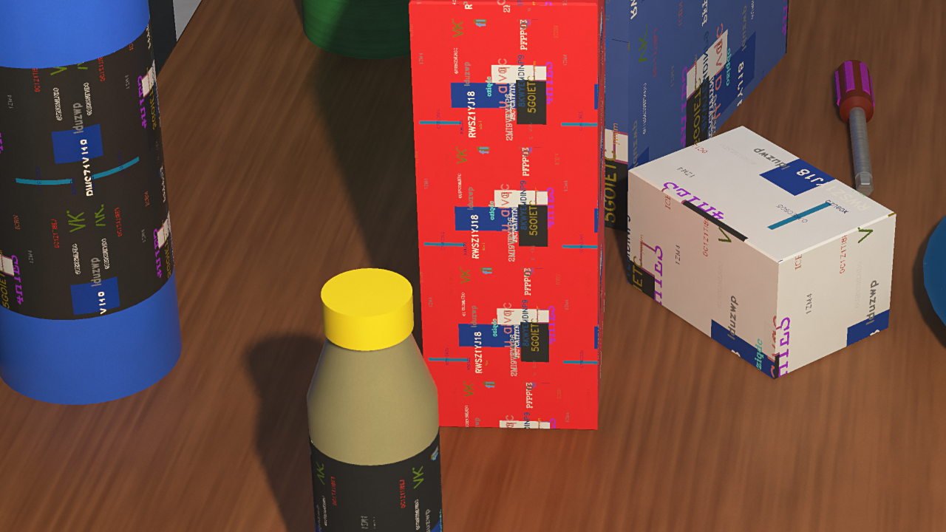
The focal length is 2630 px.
Compute the depth of the box located at [760, 250] in camera coordinates. Use cm.
Answer: Somewhere near 102.7cm.
I'm trying to tell which is farther from the camera, the spot at [395, 479] or the screwdriver located at [857, 117].
Answer: the screwdriver located at [857, 117]
Depth reading at the spot at [61, 203]? Use cm.
Answer: Somewhere near 99.7cm.
For this image, is the bottle located at [373, 412] less than 50cm away from the camera? Answer yes or no.
Answer: no
what is distance of the spot at [440, 374] to the camera
Use cm.
Answer: 101.2cm, roughly.
Estimate depth: the spot at [781, 304]. Use cm.
Answer: The depth is 103.0cm.
